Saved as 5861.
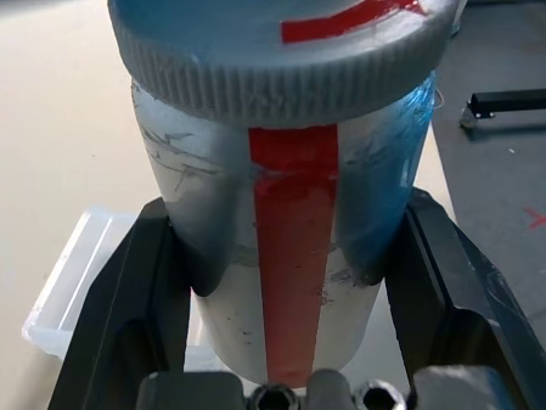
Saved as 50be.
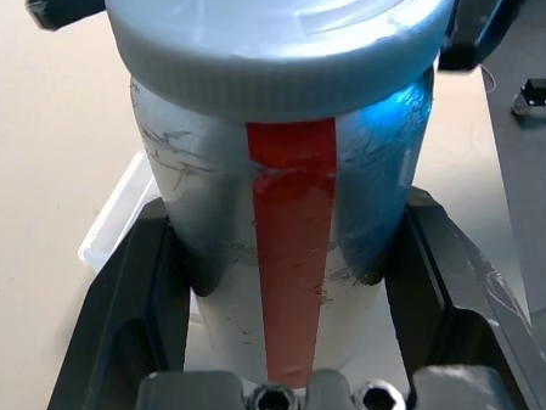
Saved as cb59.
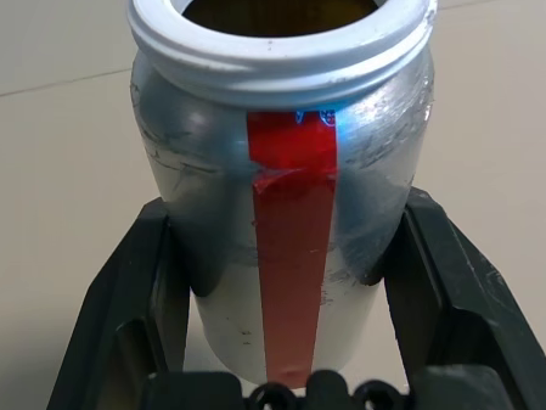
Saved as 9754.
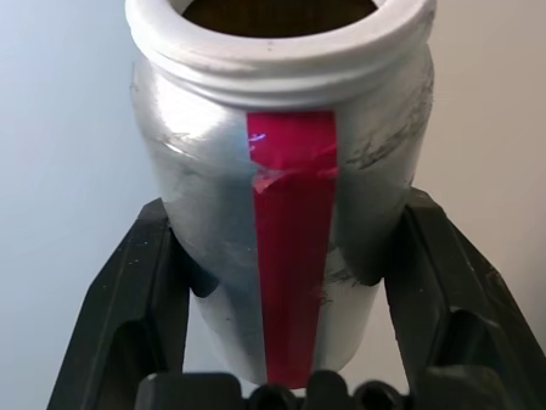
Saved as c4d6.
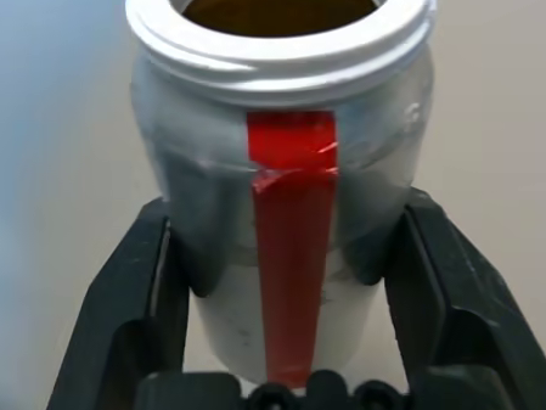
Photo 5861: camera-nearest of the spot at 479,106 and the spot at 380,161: the spot at 380,161
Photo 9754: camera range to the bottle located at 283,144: 69 mm
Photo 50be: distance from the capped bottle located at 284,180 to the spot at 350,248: 27 mm
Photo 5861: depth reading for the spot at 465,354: 82 mm
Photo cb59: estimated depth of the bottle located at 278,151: 70 mm
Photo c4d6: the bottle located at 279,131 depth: 68 mm
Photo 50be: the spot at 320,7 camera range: 71 mm
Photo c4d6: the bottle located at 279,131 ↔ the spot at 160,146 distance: 21 mm
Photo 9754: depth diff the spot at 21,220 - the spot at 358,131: 232 mm
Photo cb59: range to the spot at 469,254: 89 mm
